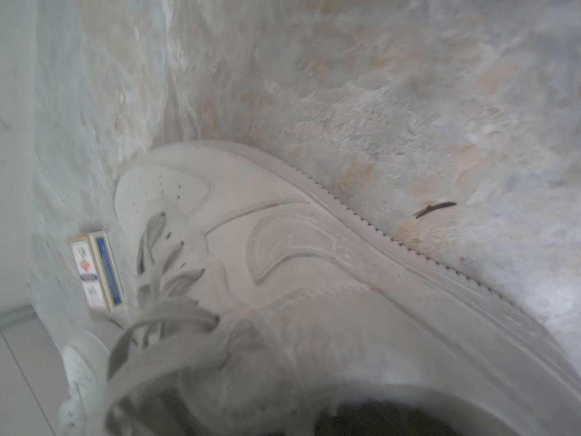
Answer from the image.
Prompt: please estimate depth for the surface at (368, 27)
In centimetres, please. Leave out the unit.
Response: 11.3

Prompt: Can you tell how far the surface at (288, 101) is from the camera? In centimetres, please. Leave out the unit.
Response: 13.7

Prompt: distance from the surface at (368, 27) to the surface at (528, 279)? In centimetres, please. Leave out the unit.
Response: 12.4

